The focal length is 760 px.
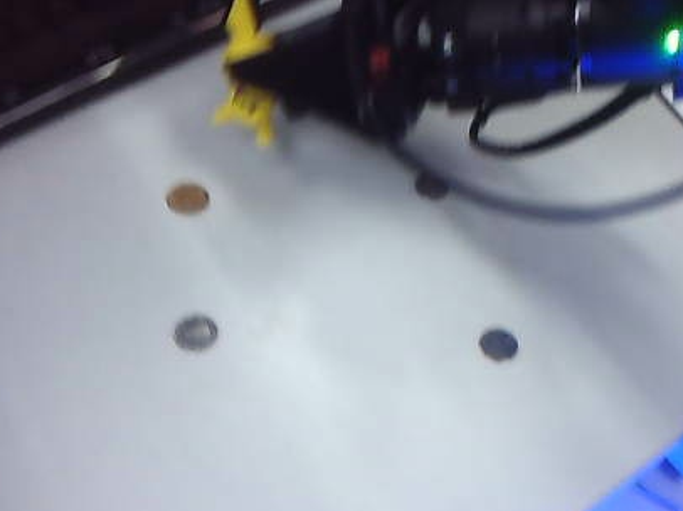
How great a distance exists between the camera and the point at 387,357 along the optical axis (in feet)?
1.142

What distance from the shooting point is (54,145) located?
1.359 ft

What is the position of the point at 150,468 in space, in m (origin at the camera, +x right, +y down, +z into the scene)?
(-0.076, 0.085, 0.310)

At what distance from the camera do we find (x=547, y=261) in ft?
1.278

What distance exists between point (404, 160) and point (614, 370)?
16.2 cm

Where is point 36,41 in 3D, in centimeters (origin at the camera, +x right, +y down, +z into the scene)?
(-15.1, -10.6, 40.7)

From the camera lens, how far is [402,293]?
371mm

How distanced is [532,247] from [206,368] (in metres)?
0.177

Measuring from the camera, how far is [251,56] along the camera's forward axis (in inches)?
13.79

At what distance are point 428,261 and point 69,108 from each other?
20.6 centimetres

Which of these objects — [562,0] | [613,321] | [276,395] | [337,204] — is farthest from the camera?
[337,204]

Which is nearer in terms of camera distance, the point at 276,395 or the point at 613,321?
the point at 276,395

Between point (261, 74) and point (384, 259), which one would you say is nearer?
point (261, 74)

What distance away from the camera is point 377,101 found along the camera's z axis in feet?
0.966

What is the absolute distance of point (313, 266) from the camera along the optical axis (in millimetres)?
378

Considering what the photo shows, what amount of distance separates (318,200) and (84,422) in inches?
6.20

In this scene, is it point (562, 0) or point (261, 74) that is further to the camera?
point (261, 74)

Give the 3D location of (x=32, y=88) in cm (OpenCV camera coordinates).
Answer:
(-15.3, -8.3, 40.8)

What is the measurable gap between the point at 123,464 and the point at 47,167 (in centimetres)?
16.9

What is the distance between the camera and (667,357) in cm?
35.7

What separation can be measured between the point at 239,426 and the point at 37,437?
7.8 centimetres

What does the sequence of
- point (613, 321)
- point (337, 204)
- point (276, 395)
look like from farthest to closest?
point (337, 204), point (613, 321), point (276, 395)

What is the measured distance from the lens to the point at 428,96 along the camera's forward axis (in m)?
0.336
